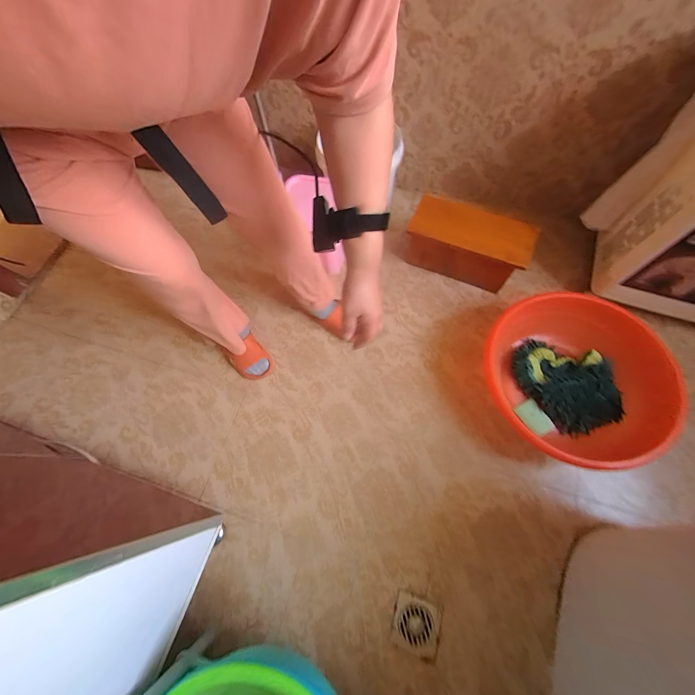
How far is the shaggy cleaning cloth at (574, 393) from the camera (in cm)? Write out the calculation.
Edges: (514, 408), (623, 408)
Physical size ≈ 29.8 cm
Size in pixels = 623 − 514 = 109 px
Focal length ≈ 300 px
Distance from the camera = focal length × physical size / size in pixels = 300 × 29.8 / 109 = 82.0 cm
